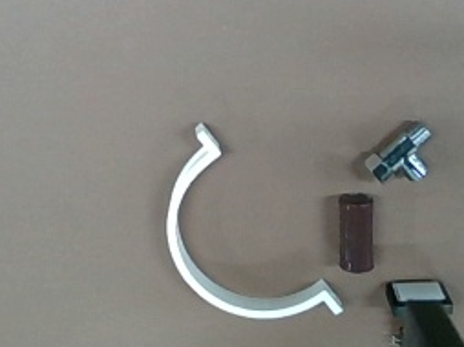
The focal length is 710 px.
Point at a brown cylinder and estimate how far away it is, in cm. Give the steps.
Location: (353, 205)
Endpoints: (355, 194), (357, 272)
Size in the image = √((357 − 355)² + (272 − 194)²) = 78 px
Real size ≈ 6.6 cm
Distance = focal length × real size ÷ size in the image = 710 × 6.6 ÷ 78 = 60.1 cm
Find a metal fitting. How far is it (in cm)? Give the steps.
Location: (399, 156)
Endpoints: (391, 141), (419, 177)
Size in the image = √((419 − 391)² + (177 − 141)²) = 46 px
Real size ≈ 3.9 cm
Distance = focal length × real size ÷ size in the image = 710 × 3.9 ÷ 46 = 60.2 cm
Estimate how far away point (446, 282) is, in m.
0.623
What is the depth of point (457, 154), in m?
0.605
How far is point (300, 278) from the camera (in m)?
0.620
